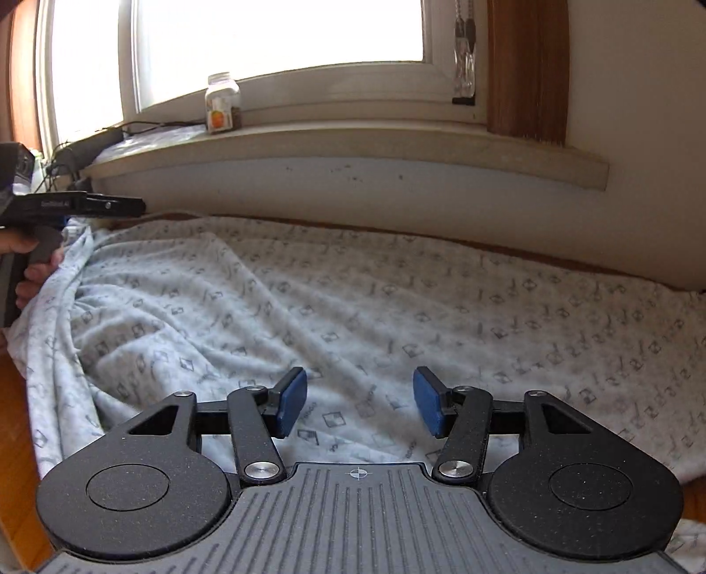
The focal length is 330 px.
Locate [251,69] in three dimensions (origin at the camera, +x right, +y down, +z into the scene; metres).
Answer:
(-0.173, -0.363, 0.411)

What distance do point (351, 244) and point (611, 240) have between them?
26.3cm

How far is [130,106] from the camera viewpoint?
0.476 meters

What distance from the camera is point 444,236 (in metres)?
0.332

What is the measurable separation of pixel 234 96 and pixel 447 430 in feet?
1.463

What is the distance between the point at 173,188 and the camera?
42.1 cm

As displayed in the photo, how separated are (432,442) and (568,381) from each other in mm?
92

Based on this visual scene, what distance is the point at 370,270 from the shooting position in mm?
264

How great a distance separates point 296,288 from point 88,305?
19.0cm

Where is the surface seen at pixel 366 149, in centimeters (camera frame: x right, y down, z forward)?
(0.4, -13.4, 27.5)

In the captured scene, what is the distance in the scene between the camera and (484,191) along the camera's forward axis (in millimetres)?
290

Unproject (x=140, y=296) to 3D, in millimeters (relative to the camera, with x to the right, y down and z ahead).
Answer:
(-188, -3, 239)

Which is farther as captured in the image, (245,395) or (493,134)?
(493,134)

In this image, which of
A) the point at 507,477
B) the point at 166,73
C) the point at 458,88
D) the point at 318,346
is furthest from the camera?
the point at 166,73

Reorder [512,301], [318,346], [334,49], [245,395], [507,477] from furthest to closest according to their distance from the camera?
[334,49], [512,301], [318,346], [245,395], [507,477]

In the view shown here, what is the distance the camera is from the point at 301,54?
14.92 inches

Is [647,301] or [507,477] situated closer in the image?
[507,477]

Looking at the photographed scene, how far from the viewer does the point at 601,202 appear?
245 millimetres

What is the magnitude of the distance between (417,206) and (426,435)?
24.3 centimetres

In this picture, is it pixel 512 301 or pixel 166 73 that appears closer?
pixel 512 301

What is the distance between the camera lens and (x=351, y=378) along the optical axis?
0.559 feet

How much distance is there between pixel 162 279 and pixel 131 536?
0.278 m

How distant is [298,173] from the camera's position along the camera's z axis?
35.1 centimetres
